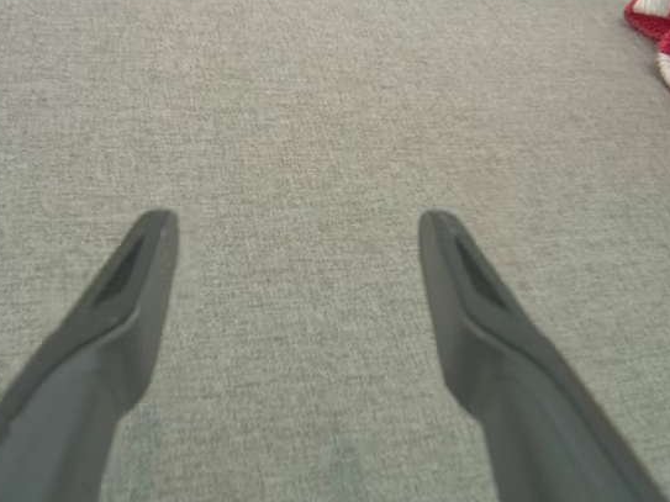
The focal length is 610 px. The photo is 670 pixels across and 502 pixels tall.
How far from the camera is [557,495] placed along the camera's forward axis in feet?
0.22

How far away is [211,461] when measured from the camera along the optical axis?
0.459 ft

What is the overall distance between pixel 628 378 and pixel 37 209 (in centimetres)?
17.6

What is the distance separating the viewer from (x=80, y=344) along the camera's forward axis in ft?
0.24

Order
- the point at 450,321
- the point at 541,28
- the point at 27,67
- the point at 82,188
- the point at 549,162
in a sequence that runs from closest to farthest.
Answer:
the point at 450,321, the point at 82,188, the point at 27,67, the point at 549,162, the point at 541,28

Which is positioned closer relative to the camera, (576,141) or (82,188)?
(82,188)

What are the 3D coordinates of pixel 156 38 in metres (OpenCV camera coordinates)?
(-0.067, -0.081, 0.217)

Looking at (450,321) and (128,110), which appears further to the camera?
(128,110)

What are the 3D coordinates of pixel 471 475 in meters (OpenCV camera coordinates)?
(0.034, 0.055, 0.158)

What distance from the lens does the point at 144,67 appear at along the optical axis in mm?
206

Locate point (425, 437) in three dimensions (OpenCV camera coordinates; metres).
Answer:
(0.022, 0.046, 0.159)

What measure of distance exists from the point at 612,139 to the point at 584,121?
0.01 m

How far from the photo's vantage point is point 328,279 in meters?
0.17

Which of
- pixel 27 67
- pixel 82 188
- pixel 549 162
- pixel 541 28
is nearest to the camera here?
pixel 82 188

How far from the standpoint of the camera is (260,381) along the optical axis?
153mm

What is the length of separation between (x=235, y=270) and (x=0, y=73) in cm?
10.7

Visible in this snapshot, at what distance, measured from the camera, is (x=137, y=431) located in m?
0.14

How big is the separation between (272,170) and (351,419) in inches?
3.18

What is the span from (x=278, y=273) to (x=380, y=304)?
0.099 feet

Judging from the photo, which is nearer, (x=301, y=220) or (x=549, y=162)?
(x=301, y=220)

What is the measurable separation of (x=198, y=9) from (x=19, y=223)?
127 mm

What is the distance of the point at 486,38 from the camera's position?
280mm

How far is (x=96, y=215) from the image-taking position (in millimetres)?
164
